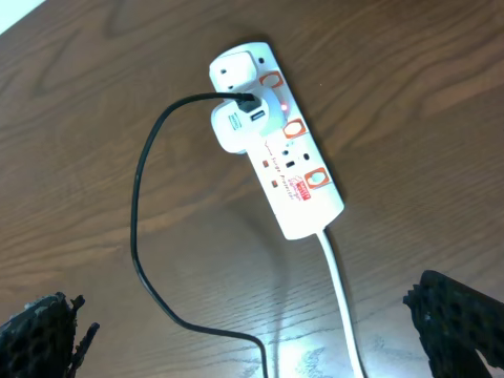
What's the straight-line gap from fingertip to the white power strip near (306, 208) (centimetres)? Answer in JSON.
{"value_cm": 25}
